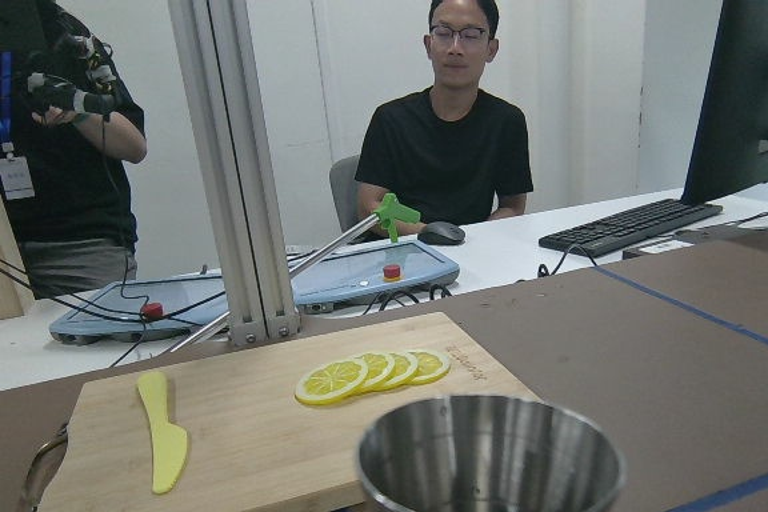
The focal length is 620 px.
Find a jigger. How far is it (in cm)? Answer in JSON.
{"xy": [490, 490], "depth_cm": 14.2}
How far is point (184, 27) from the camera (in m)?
0.504
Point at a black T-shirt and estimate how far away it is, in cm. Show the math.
Pixel: (446, 170)
Endpoints: (362, 154), (529, 158)
Apparent span = sqrt((529 - 362)^2 + (158 - 154)^2) = 167 px
True span: about 47.3 cm
Depth = focal length * true span / apparent span = 620 * 47.3 / 167 = 175.6 cm
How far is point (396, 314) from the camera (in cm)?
66.4
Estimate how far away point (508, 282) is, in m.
1.061
